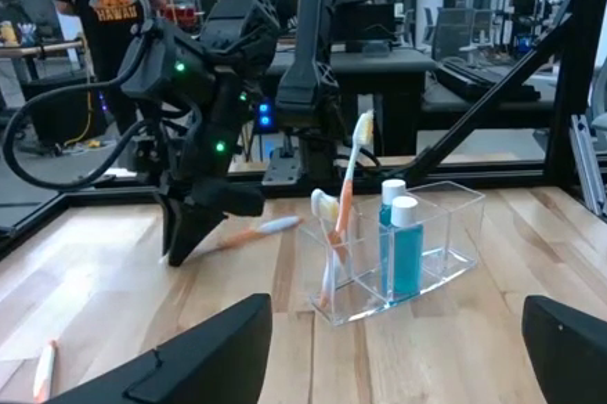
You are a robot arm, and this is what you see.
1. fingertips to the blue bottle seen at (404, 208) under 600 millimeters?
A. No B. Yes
B
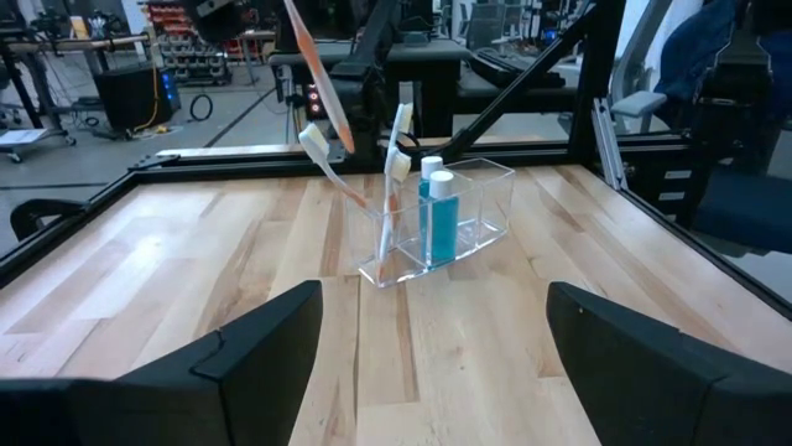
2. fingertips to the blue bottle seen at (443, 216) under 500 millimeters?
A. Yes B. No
A
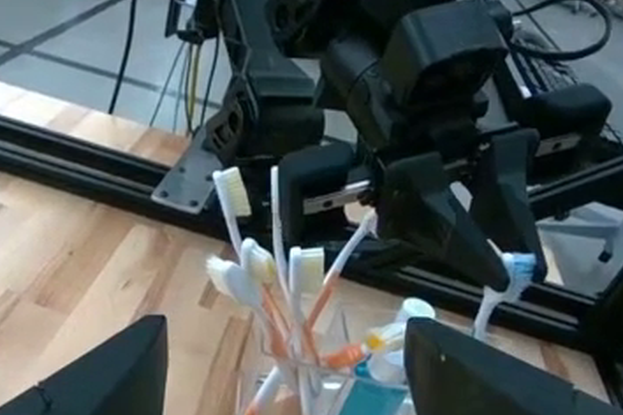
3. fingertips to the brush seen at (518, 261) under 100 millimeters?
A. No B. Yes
A
